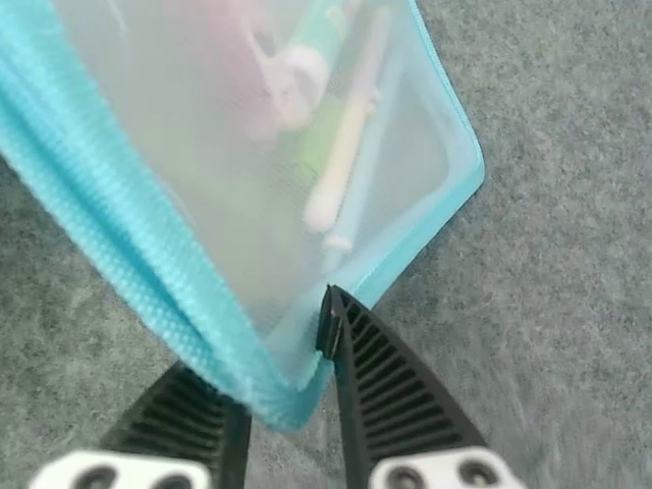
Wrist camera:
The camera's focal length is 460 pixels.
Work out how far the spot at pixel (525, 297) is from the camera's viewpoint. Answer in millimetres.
Close to 241 millimetres.
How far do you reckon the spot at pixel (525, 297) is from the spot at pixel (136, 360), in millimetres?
About 189 millimetres, straight-line.
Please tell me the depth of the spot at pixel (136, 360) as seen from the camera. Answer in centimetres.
I'd estimate 18.5 centimetres.
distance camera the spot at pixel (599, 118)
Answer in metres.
Around 0.273 metres.
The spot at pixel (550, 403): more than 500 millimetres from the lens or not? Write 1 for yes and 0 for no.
0
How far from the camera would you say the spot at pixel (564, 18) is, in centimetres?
27.5 centimetres.
